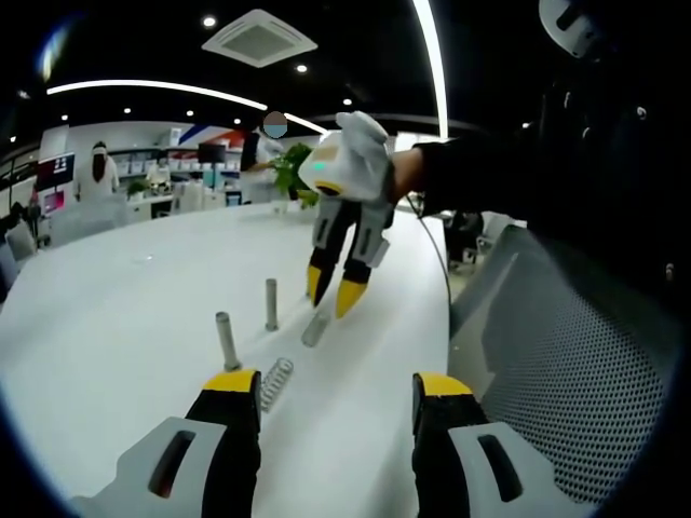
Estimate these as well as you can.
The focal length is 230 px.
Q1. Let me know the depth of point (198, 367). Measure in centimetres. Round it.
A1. 17

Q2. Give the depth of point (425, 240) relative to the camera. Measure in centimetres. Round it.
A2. 83

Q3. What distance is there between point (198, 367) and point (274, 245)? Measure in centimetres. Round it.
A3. 42

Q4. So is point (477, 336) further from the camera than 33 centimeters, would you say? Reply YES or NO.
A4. NO

